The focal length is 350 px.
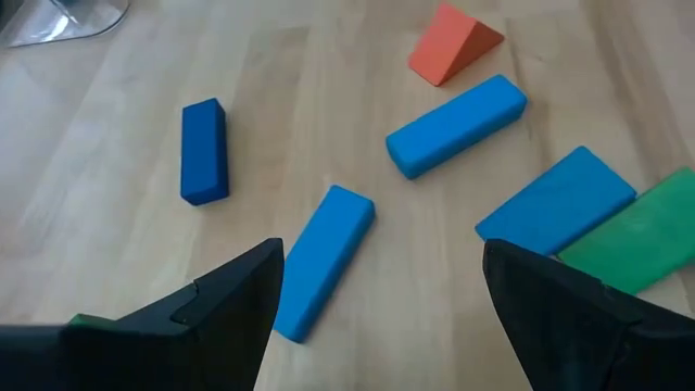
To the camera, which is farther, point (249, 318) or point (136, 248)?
point (136, 248)

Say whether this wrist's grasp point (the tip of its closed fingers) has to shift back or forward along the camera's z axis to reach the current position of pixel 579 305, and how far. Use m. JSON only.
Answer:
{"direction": "back", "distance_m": 0.042}

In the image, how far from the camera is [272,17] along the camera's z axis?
0.29 m

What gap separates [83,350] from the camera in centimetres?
3.8

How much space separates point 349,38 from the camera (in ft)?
0.84

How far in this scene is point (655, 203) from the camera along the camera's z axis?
145mm

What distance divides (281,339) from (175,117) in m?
0.18

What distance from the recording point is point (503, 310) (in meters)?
0.10

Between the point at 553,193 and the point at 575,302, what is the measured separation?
0.10 m

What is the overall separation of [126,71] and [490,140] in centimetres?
29.4

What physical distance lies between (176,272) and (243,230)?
0.144 ft

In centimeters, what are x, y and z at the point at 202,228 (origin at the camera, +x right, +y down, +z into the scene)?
(-8.7, 1.8, 20.7)

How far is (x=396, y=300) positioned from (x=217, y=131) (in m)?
0.15

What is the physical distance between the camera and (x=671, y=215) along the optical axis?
0.14 meters

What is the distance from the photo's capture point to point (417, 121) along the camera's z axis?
0.19 metres

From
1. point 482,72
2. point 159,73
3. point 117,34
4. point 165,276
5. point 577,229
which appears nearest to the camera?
point 577,229

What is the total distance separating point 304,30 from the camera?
0.27 meters

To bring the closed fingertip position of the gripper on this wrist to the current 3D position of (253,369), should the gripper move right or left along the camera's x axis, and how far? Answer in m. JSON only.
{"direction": "left", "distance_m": 0.033}

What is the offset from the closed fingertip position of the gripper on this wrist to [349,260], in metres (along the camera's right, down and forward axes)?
(-0.011, 0.012, 0.070)

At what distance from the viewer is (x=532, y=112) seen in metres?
0.20

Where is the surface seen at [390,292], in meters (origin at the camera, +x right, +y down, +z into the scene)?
(0.019, 0.045, 0.168)

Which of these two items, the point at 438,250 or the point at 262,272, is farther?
the point at 438,250

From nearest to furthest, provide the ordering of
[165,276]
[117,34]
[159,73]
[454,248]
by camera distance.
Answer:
[454,248], [165,276], [159,73], [117,34]

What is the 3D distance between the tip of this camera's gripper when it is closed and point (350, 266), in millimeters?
71

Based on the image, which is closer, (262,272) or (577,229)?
(262,272)

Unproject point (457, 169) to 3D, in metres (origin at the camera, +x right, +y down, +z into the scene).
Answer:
(0.058, -0.016, 0.191)

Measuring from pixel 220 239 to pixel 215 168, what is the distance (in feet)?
0.14
